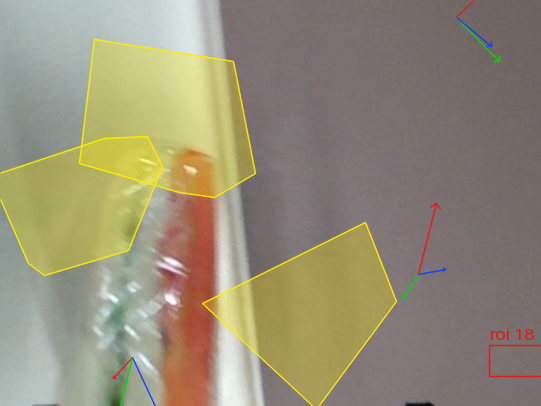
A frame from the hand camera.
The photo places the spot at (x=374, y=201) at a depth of 288 millimeters.
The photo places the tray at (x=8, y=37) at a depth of 256 millimeters.
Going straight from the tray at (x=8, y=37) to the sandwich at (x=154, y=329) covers 141 millimeters.
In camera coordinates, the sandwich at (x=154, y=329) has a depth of 247 millimeters.
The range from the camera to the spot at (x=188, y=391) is 253 millimeters.
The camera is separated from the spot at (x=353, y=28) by 281 millimeters.
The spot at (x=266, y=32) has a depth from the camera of 275 millimeters.
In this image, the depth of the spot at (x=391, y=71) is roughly 285 millimeters.
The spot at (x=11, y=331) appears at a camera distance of 264 millimeters.
